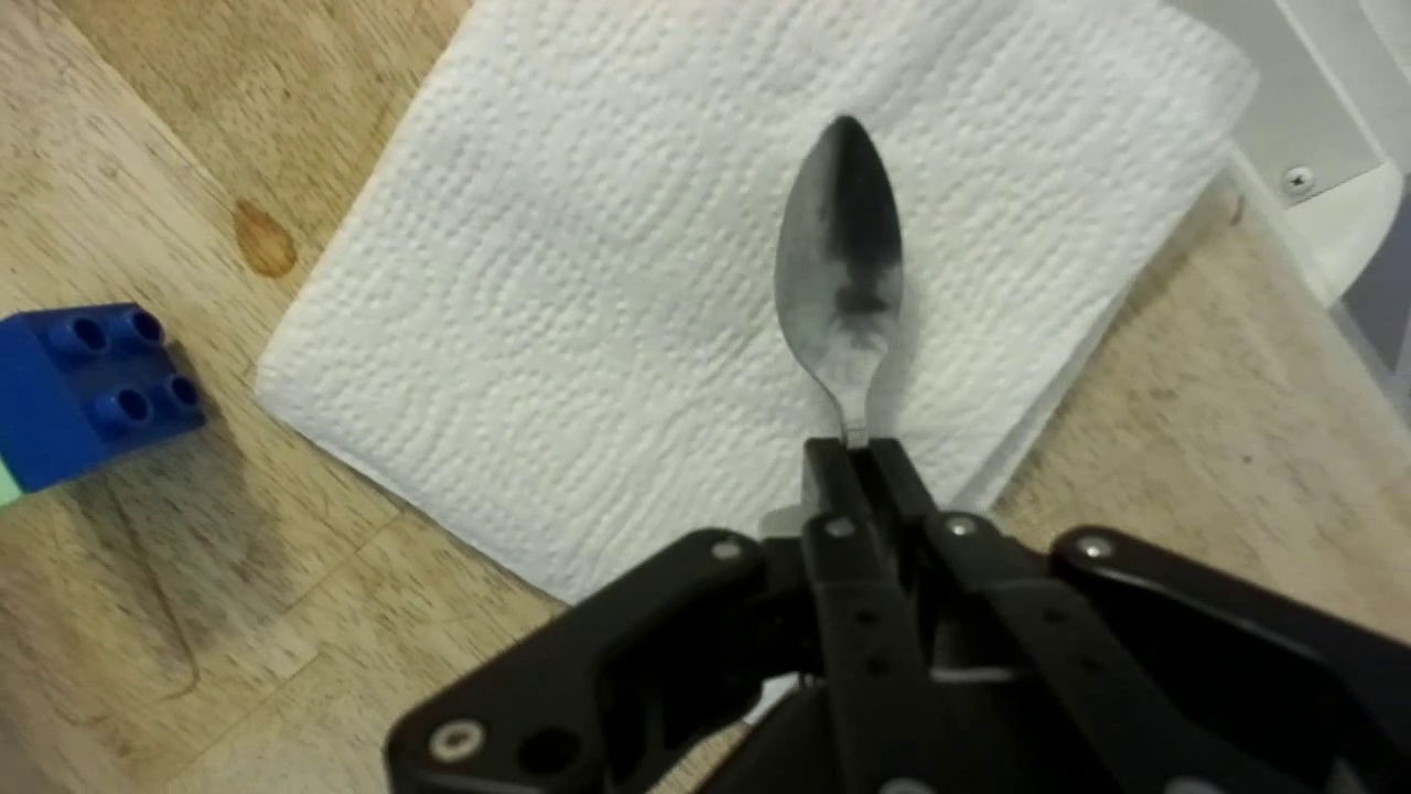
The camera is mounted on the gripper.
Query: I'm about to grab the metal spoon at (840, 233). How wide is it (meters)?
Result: 0.024 meters
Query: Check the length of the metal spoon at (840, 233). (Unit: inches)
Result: 2.3 inches
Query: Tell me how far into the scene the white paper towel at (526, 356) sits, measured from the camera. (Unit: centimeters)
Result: 18.2 centimeters
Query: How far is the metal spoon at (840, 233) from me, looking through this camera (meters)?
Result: 0.151 meters
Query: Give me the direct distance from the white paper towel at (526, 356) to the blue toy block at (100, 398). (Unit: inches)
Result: 3.3 inches
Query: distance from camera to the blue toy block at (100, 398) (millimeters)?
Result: 163 millimeters
